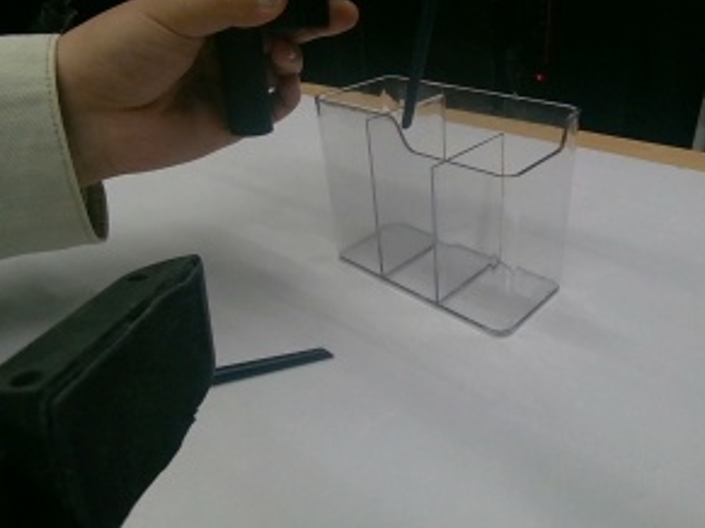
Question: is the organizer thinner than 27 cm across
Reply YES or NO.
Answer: YES.

